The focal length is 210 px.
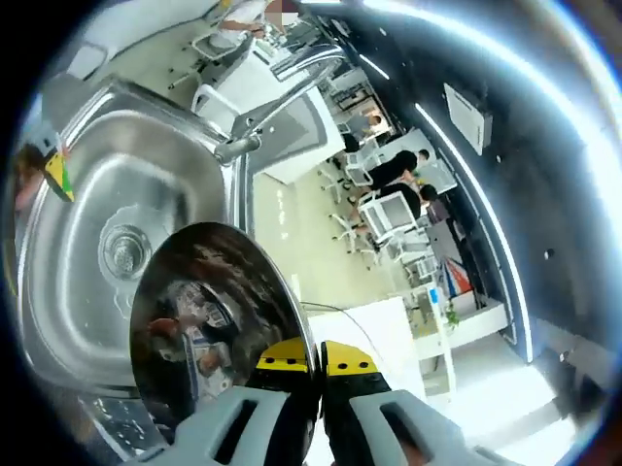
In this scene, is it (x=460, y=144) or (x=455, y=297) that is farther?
(x=455, y=297)

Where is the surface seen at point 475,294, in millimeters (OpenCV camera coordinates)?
(3707, 1331, 3834)

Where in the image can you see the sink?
(68, 291)

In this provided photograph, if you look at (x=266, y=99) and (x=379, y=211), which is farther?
(x=379, y=211)

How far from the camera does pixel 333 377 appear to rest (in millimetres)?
68

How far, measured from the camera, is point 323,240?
2341 mm

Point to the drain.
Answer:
[124,250]

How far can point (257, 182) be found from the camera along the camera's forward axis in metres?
1.78

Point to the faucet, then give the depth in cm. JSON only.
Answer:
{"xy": [283, 104], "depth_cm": 30.9}

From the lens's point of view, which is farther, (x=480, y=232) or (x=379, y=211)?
(x=480, y=232)

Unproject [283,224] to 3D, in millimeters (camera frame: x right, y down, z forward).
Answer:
(-352, -136, 1864)

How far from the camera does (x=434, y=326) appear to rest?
316.3cm

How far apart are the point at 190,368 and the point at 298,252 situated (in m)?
1.76

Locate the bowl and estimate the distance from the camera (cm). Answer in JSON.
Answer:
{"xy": [219, 320], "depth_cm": 15.5}

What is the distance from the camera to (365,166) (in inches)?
121.36

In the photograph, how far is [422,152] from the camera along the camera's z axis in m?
3.15

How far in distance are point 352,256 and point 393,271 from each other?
187.2 centimetres

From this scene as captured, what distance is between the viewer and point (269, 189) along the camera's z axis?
1905 millimetres

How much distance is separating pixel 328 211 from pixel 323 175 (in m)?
0.73

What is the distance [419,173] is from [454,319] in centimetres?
307.6

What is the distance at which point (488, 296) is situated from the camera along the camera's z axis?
3.65 metres
